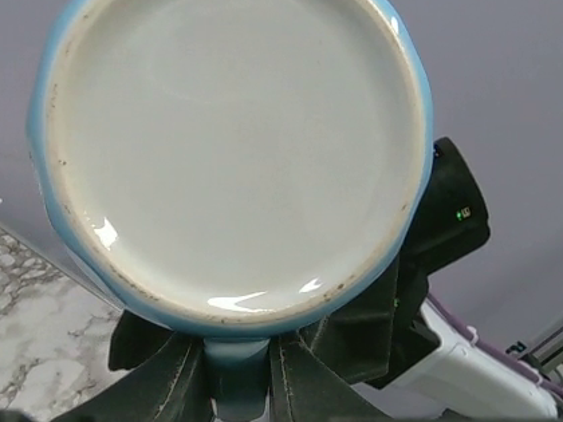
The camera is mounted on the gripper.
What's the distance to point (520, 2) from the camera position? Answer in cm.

It's about 57.6 cm away.

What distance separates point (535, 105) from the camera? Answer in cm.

The depth is 61.3 cm.

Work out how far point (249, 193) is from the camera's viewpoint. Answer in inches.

Roughly 4.0 in from the viewpoint.

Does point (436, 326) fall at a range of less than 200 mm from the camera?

No

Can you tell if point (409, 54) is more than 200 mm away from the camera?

No

